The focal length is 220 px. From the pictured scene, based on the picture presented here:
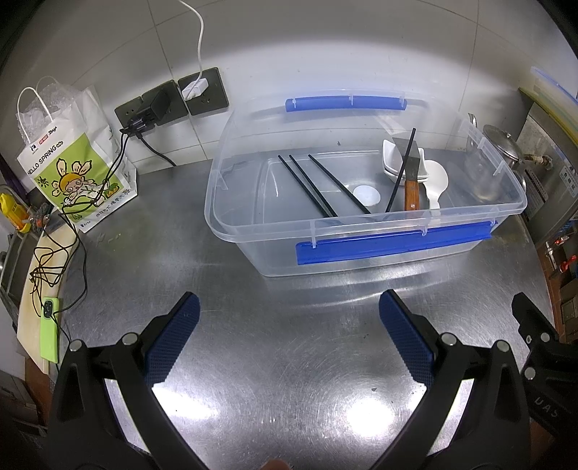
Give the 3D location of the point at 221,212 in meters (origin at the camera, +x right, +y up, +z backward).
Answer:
(-0.066, 0.021, -0.211)

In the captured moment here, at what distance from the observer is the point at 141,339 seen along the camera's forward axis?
2.60 inches

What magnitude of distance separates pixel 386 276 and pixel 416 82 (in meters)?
0.377

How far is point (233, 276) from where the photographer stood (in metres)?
0.308

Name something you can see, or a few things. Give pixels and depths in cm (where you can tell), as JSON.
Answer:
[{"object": "green phone", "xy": [51, 332]}, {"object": "small white round dish", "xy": [366, 195], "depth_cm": 36.3}, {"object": "clear plastic bin", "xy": [253, 231]}, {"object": "paper bag", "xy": [72, 162]}, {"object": "wood-handled scraper", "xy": [411, 187], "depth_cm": 30.6}, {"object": "white spoon", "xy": [435, 181], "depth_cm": 34.8}]

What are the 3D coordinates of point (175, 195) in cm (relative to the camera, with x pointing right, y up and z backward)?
(-24.1, 8.0, -42.0)

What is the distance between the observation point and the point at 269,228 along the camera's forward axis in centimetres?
18.2

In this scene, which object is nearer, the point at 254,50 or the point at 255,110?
the point at 254,50

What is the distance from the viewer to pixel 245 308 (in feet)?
0.918

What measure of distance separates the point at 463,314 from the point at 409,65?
43.7cm

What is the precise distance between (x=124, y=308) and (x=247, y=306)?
9.03 inches

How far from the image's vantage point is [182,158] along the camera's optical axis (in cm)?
48.1

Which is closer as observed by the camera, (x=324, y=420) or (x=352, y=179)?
(x=324, y=420)

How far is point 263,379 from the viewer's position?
0.226 m

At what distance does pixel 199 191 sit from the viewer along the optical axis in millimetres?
416

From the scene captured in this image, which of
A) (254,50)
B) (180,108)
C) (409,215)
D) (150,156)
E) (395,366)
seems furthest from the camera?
(150,156)

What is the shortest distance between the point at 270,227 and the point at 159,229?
0.301m

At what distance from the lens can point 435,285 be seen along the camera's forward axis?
0.263m
